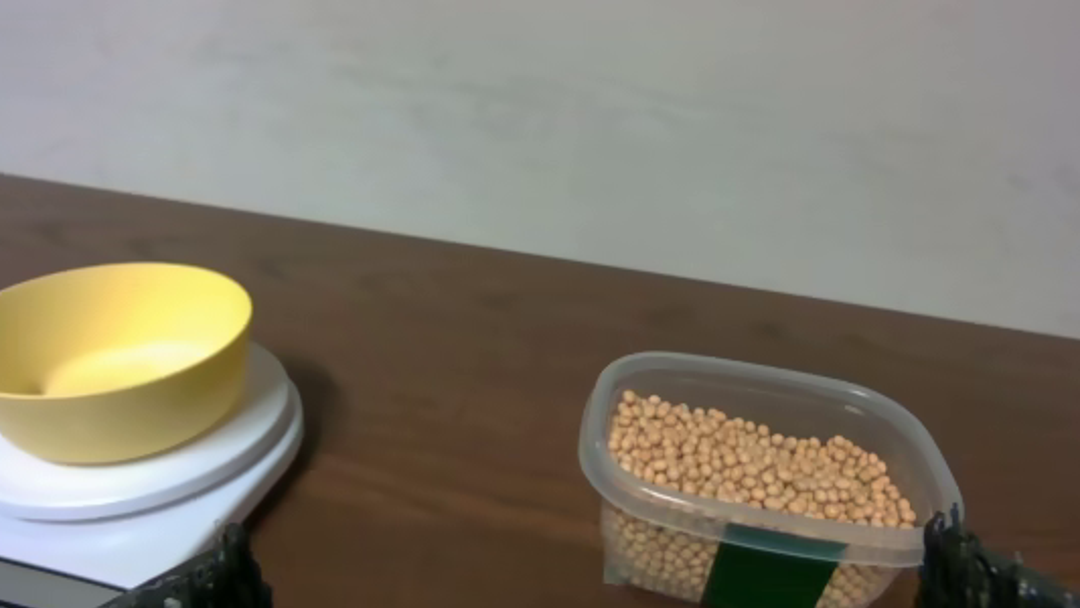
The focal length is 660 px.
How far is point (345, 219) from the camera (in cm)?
62.1
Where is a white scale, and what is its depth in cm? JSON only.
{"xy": [55, 534], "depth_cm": 25.8}
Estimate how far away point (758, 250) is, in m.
0.58
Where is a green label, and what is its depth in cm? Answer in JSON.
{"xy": [768, 584], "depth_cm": 26.4}
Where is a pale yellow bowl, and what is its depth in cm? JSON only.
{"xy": [92, 355], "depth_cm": 31.5}
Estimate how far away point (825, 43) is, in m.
0.50
